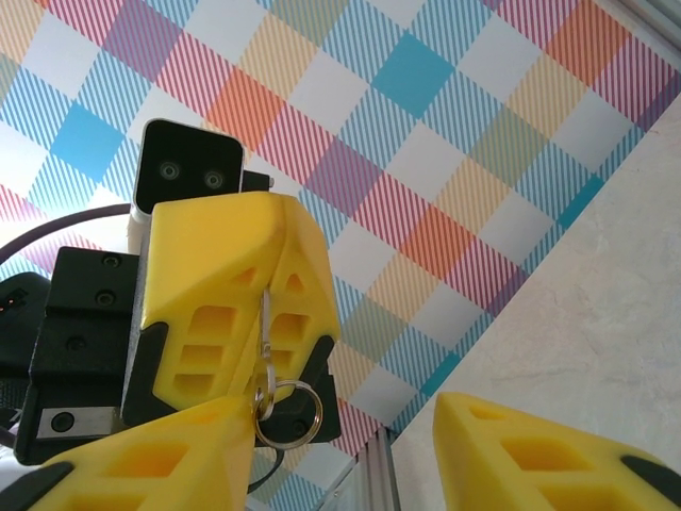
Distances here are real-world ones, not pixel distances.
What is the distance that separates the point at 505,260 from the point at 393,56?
34.7 centimetres

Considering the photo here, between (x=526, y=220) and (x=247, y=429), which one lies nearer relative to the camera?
(x=247, y=429)

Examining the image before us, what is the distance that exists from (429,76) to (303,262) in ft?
1.899

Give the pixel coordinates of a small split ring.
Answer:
(288,411)

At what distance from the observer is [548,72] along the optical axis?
0.590m

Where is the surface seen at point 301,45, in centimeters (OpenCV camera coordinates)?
(-4.8, -29.8, 58.6)

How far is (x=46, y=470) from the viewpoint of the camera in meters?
0.063

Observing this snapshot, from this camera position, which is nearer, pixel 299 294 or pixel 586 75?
pixel 299 294

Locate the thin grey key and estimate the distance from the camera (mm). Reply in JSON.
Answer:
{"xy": [263, 320], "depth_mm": 97}

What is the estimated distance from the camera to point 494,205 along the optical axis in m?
0.632

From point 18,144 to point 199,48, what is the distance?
31.1cm

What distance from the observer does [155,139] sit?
16.8cm

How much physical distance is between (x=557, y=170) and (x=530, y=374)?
322mm

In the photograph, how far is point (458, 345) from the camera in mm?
682

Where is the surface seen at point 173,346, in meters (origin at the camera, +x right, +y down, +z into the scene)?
(-0.038, 0.021, 0.098)

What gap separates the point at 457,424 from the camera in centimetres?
7.4

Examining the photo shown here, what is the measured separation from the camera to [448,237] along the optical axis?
64.3 cm

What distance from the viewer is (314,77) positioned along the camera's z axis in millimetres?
595
